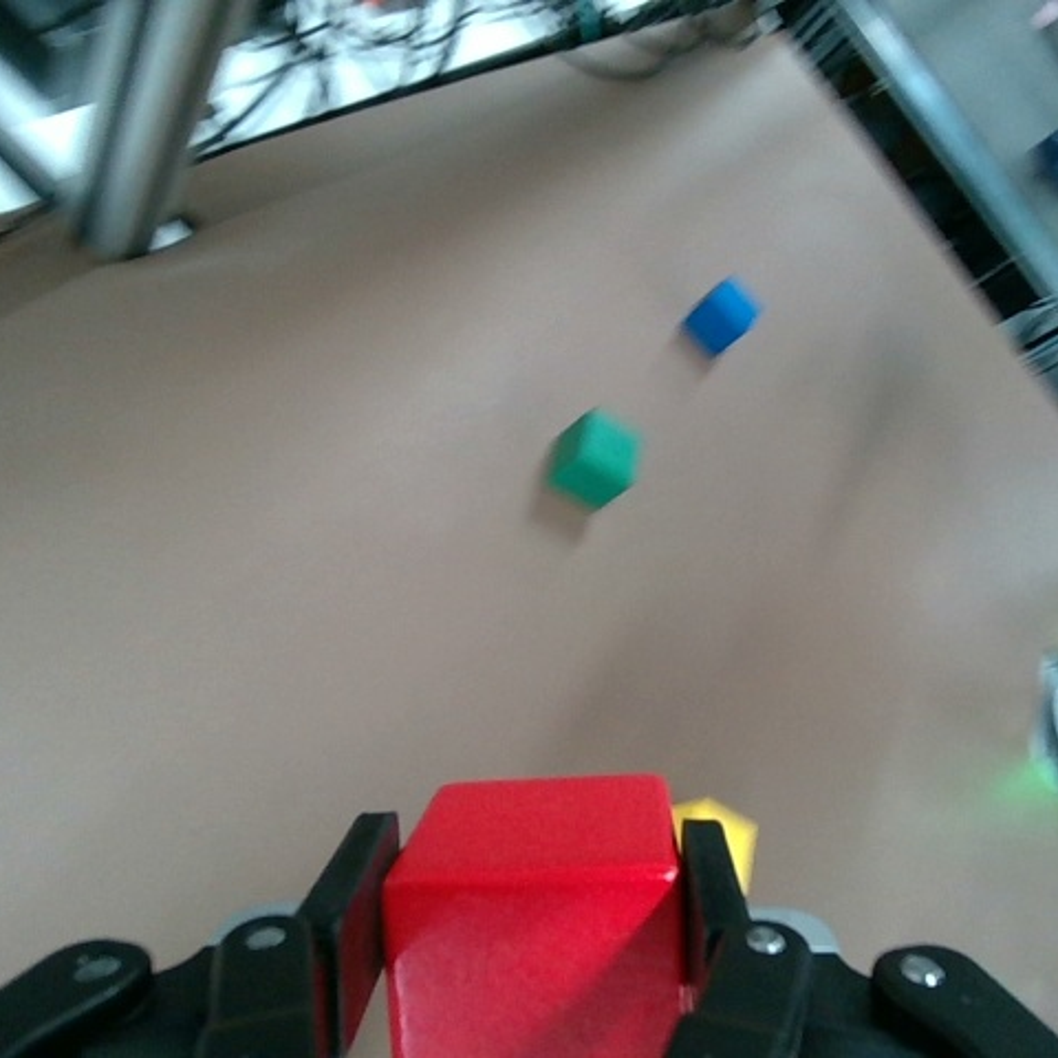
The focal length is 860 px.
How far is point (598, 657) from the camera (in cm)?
62.6
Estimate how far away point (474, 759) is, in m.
0.534
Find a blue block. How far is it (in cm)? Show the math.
Location: (728, 309)
Edges: (697, 342), (745, 294)
Apparent span = √((745 − 697)² + (342 − 294)²) = 68 px
Actual span ≈ 6.7 cm
Depth = focal length × actual span / apparent span = 860 × 6.7 / 68 = 84.7 cm
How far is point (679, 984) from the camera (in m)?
0.134
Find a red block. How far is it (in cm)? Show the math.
Location: (532, 893)
Edges: (384, 916), (682, 916)
Apparent span = 682 − 384 = 298 px
Actual span ≈ 4.7 cm
Depth = focal length × actual span / apparent span = 860 × 4.7 / 298 = 13.6 cm
